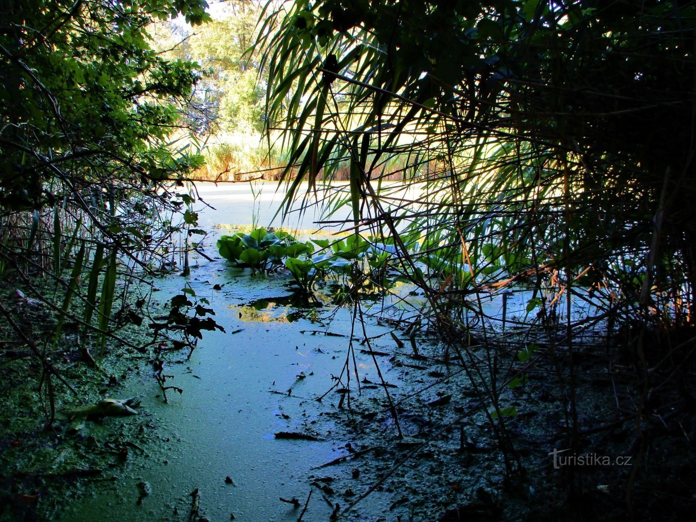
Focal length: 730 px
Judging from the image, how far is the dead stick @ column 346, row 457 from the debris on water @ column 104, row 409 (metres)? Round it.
1.1 m
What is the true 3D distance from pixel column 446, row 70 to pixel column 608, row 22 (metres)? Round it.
0.5 m
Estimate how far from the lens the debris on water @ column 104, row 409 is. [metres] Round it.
3.0 m
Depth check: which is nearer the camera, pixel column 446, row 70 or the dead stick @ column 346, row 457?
pixel column 446, row 70
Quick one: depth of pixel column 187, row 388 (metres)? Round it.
3.3 m
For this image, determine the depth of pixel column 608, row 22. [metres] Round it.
2.2 m
